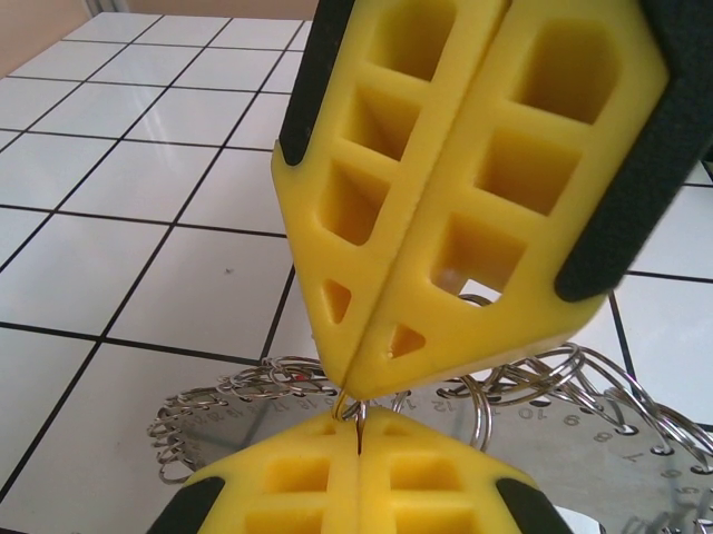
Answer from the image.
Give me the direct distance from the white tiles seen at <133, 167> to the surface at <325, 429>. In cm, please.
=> 36.2
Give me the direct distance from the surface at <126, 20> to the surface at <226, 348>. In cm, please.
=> 56.5
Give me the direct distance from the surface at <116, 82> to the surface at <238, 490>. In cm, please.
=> 53.5
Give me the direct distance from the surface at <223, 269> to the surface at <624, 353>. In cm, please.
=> 24.8
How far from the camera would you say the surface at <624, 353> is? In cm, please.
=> 24.5
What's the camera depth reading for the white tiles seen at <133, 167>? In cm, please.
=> 37.2
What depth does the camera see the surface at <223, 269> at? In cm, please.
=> 29.4
